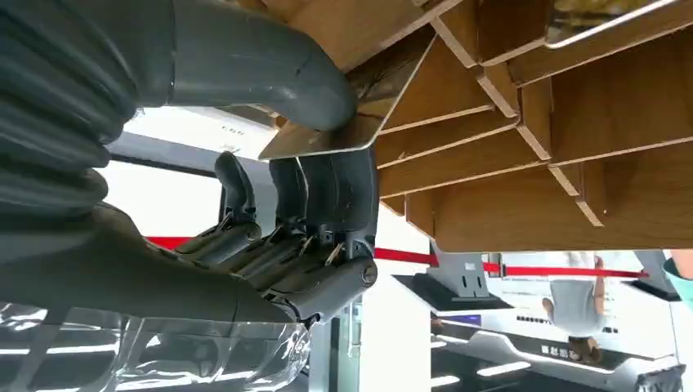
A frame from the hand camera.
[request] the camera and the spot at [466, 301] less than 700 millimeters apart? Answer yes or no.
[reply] No
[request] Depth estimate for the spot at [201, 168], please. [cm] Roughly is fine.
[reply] 317 centimeters
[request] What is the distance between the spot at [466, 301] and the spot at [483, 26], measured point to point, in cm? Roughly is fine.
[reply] 141 centimeters
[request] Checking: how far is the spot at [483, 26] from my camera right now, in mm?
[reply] 117 millimeters
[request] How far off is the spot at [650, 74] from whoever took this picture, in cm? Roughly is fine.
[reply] 12 centimeters
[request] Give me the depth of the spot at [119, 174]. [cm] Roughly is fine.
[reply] 276 centimeters
